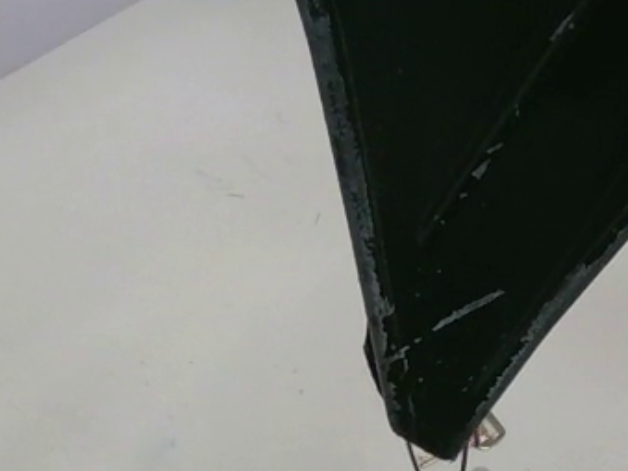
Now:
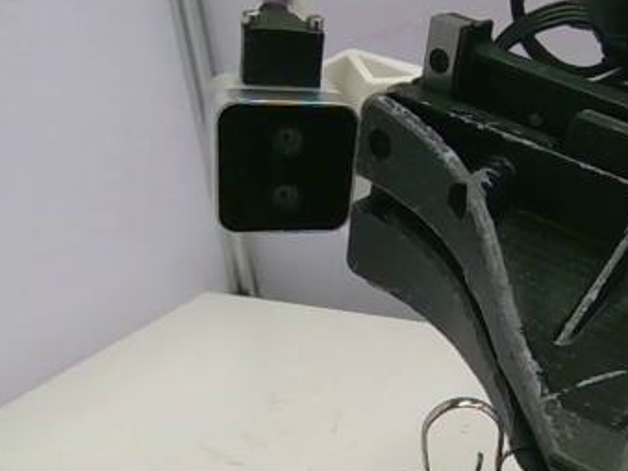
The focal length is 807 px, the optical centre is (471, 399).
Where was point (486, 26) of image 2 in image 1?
moved
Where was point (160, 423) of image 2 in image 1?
[149, 136]
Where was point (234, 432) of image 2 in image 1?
[232, 156]
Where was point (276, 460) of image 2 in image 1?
[280, 196]
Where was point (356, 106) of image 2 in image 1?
out of view
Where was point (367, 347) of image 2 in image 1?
hidden
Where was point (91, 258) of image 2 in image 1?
out of view
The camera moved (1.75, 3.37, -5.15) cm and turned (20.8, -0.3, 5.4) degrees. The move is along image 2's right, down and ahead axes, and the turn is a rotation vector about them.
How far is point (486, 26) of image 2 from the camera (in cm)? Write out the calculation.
Same point in image 1: it moved, so can't triangulate
Depth by eye ≈ 21.0 cm
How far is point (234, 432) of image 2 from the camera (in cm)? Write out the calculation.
Same point in image 1: (232, 156)
Lens distortion: small
Corrected for the turn = (232, 156) rotated by (-20.8, 0.3, -5.4) degrees = (238, 478)
Parallax in y = 478 - 432 = 46 px
Pixels from centre = 478 - 399 = 79 px
Depth = (focal length * move down - pixels from centre * move ahead) / parallax = (807 * 3.37 - 79 * (-5.15)) / 46 = (2719.59 - (-406.85)) / 46 = 3126.44 / 46 = 68.0 cm
